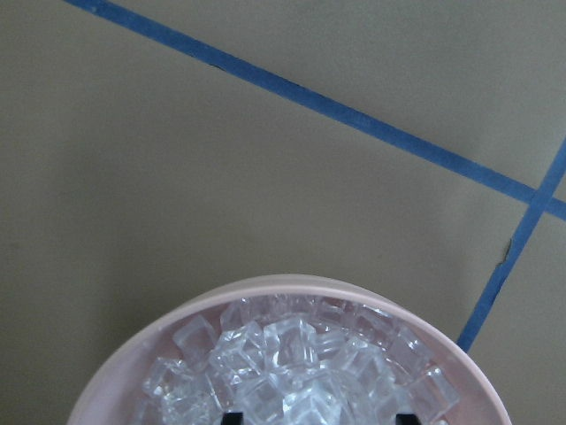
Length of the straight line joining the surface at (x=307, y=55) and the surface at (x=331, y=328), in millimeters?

154 mm

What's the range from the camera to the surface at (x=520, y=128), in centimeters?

24.5 cm

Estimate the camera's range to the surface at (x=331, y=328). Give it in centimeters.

21.5 cm

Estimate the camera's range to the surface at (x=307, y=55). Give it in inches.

9.4 in

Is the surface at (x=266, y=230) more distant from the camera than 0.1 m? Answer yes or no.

yes

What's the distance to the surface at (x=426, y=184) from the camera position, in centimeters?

25.0 cm

